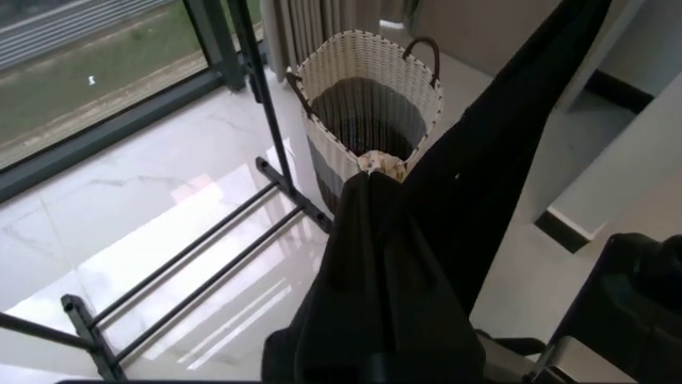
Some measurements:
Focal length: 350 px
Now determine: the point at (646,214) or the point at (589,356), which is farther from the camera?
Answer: the point at (646,214)
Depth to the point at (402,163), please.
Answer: 743 mm
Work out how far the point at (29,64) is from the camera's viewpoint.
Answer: 1134 mm
